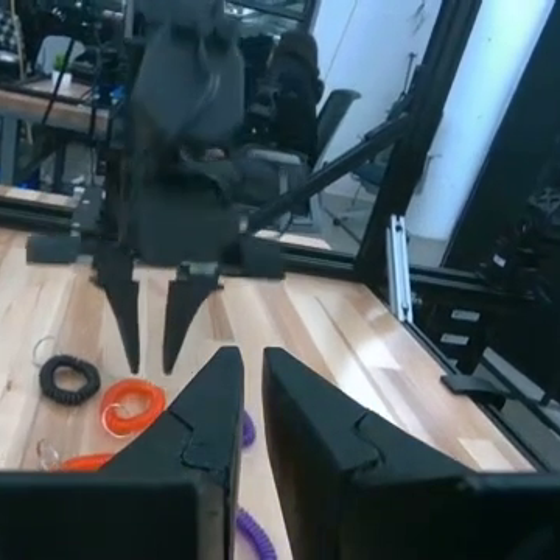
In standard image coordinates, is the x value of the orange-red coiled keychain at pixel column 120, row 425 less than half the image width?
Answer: yes
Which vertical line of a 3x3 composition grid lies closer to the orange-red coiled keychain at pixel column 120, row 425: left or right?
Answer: left
